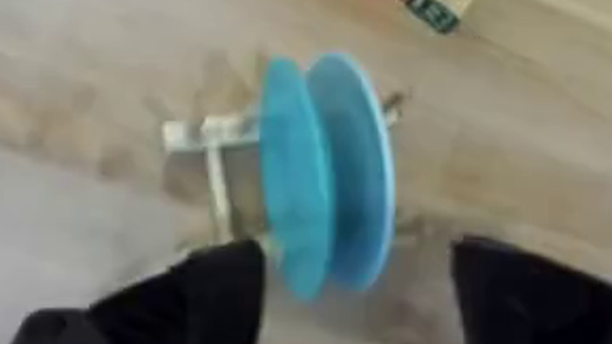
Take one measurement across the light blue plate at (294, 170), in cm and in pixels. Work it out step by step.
True size ≈ 10.6 cm
Opposite edges: (282, 61), (314, 299)
Size in pixels = sqrt((314 - 282)^2 + (299 - 61)^2) = 240 px
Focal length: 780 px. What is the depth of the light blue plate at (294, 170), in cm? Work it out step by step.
Distance = focal length * true size / size in pixels = 780 * 10.6 / 240 = 34.5 cm
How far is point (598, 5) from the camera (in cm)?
48.5
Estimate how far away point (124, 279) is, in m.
0.404
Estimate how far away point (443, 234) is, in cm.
45.0
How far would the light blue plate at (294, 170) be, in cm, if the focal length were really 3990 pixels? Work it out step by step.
Distance = focal length * true size / size in pixels = 3990 * 10.6 / 240 = 176.2 cm
